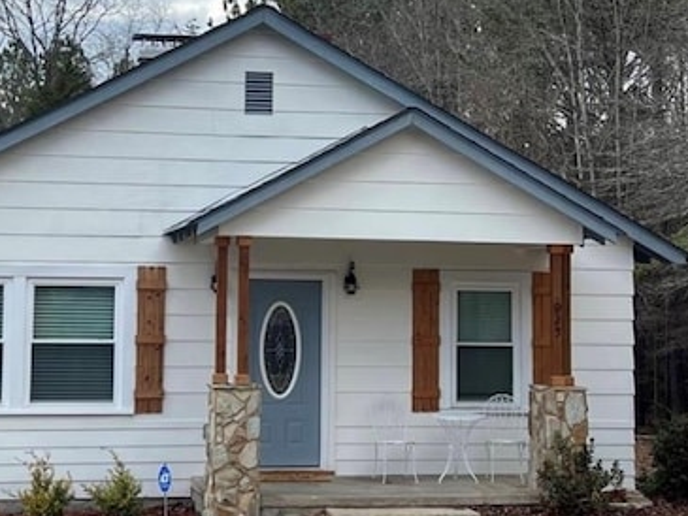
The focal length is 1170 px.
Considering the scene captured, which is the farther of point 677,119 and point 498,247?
point 677,119

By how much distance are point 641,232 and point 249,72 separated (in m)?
4.20

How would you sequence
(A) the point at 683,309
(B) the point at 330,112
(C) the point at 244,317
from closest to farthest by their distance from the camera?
(C) the point at 244,317 → (B) the point at 330,112 → (A) the point at 683,309

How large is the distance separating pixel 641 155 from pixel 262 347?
28.6ft

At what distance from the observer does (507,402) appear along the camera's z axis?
11933 mm

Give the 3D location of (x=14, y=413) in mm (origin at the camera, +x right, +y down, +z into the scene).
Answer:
(-3057, 1442, 10818)

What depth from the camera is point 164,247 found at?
1128cm

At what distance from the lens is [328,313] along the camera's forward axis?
11710 mm

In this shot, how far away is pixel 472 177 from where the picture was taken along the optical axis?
1056 cm

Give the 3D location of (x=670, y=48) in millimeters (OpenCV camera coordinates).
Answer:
(5470, -3536, 19897)

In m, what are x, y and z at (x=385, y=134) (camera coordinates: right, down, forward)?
(0.36, -1.08, 10.28)

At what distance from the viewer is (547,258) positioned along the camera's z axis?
11936 mm

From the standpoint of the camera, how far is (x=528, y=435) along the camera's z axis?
38.7 ft

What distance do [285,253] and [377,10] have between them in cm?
1622

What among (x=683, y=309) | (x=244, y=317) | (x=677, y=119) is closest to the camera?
(x=244, y=317)

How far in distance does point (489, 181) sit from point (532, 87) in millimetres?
12392

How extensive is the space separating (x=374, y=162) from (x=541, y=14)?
1305cm

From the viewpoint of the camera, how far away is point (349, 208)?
33.7 feet

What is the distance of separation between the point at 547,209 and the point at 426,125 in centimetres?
136

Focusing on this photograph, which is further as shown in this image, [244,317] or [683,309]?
[683,309]

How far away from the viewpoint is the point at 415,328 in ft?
38.8

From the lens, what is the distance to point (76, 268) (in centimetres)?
1104

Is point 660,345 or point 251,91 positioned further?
point 660,345
